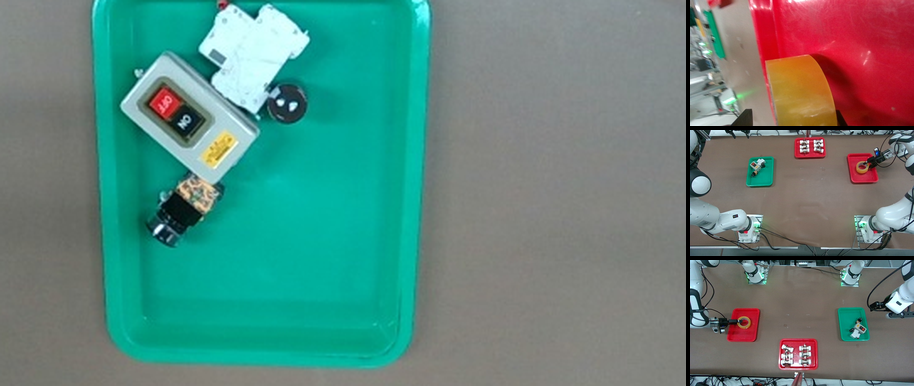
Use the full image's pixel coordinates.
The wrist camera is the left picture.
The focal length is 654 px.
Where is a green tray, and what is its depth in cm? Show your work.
Location: (268, 303)
Endpoints: (98, 167), (423, 170)
Apparent size = √((423 - 98)² + (170 - 167)²) = 325 px
Real size ≈ 26.3 cm
Distance from the camera = focal length · real size / apparent size = 654 · 26.3 / 325 = 52.9 cm
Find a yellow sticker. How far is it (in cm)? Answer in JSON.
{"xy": [216, 147], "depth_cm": 50.3}
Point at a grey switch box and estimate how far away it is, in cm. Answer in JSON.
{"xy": [189, 117], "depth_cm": 49.8}
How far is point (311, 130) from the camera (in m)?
0.547
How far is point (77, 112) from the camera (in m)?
0.556
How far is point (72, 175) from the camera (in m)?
0.569
